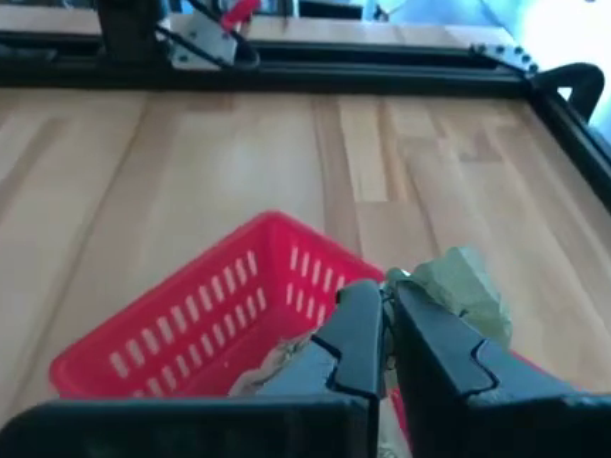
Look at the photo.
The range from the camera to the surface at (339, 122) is 390 millimetres.
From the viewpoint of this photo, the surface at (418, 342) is 75 millimetres away.
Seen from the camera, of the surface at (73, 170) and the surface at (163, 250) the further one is the surface at (73, 170).
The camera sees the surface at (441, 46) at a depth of 476 millimetres.
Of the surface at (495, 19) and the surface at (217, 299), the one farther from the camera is the surface at (495, 19).
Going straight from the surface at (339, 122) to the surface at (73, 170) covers 203 millimetres.
